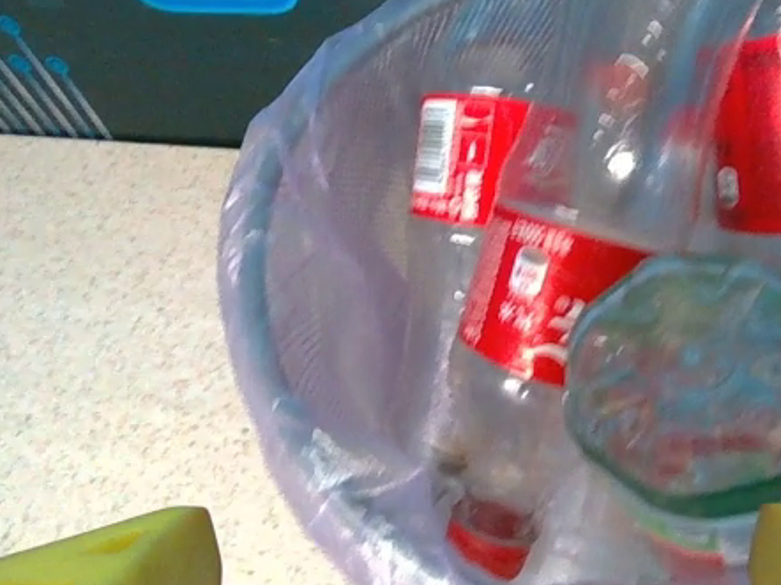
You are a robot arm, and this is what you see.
<question>Is the right half of the image free of the green-labelled bottle at (x=709, y=402)? Format: JSON</question>
<answer>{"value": "no"}</answer>
<question>If this image is rotated 90 degrees clockwise, would the green-labelled bottle at (x=709, y=402) end up below or above the gripper? Format: JSON</question>
<answer>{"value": "below"}</answer>
